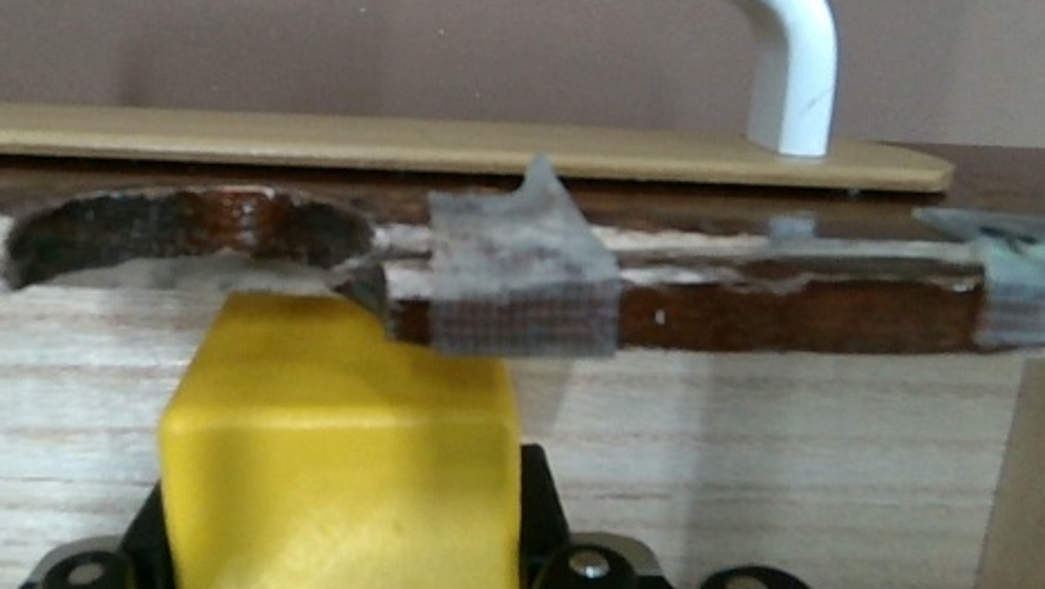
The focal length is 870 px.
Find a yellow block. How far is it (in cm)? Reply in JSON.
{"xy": [345, 473], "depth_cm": 12.0}
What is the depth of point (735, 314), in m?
0.091
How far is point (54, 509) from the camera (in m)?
0.169
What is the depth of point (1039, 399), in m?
0.165
